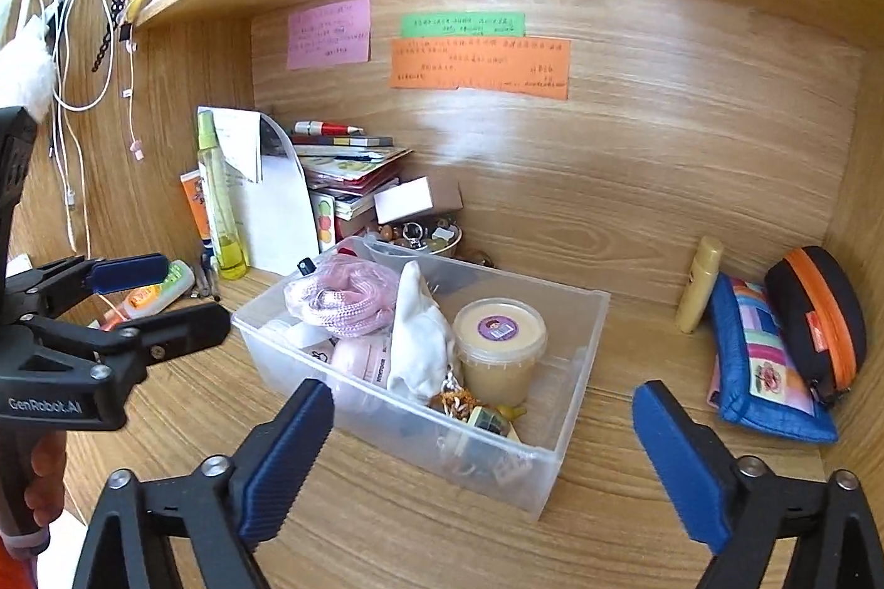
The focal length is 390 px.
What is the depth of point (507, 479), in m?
0.200
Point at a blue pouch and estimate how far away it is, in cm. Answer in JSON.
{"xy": [763, 359], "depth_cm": 24.6}
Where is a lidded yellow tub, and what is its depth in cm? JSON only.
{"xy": [498, 334], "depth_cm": 27.1}
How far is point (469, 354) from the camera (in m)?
0.255
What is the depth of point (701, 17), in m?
0.262
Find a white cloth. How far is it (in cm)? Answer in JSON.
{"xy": [417, 334], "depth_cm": 24.6}
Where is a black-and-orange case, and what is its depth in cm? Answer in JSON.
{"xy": [812, 314], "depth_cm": 22.6}
